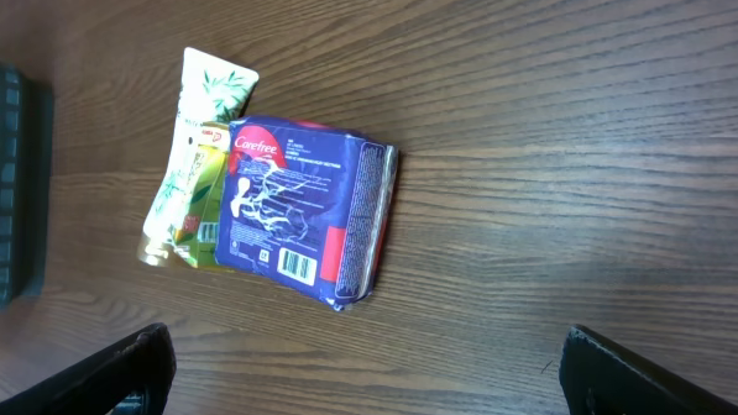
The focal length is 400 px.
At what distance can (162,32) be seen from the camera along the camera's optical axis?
1.528 ft

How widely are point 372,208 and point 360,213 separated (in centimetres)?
1.2

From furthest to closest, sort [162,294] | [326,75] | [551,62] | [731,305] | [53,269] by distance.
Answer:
1. [53,269]
2. [162,294]
3. [326,75]
4. [551,62]
5. [731,305]

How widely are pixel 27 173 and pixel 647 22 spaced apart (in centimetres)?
73.2

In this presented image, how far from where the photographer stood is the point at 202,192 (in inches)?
13.34

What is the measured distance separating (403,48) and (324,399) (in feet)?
0.96

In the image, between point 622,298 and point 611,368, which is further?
point 622,298

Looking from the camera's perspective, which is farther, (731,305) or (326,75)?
(326,75)

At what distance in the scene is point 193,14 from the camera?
439 mm

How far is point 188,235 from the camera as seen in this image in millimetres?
343

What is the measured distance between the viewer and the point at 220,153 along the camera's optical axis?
33.3cm

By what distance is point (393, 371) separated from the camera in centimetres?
30.7

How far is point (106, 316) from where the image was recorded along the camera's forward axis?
0.51 m

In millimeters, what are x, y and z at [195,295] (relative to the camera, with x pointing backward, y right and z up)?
(-422, -183, -93)

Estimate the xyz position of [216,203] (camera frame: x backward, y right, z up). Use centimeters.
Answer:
(-35.0, -13.4, 0.4)

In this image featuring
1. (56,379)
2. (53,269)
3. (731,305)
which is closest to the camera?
(56,379)

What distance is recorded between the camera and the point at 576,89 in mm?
250

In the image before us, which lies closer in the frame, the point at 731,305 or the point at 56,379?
the point at 56,379

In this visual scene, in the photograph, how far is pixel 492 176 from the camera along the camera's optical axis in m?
0.27

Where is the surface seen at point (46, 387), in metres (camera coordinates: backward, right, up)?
(-0.063, -0.052, -0.029)

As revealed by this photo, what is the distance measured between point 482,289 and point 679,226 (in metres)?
0.12

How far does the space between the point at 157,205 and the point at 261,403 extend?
21.4 centimetres

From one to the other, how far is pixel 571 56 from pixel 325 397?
315mm
